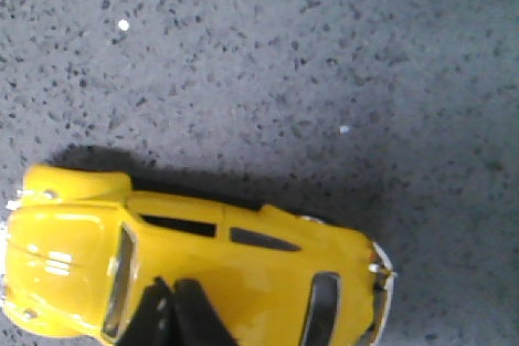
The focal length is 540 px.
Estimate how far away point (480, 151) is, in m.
0.161
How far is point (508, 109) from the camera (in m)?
0.159
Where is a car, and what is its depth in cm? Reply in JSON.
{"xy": [299, 286], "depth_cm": 13.3}
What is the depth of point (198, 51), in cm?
16.1
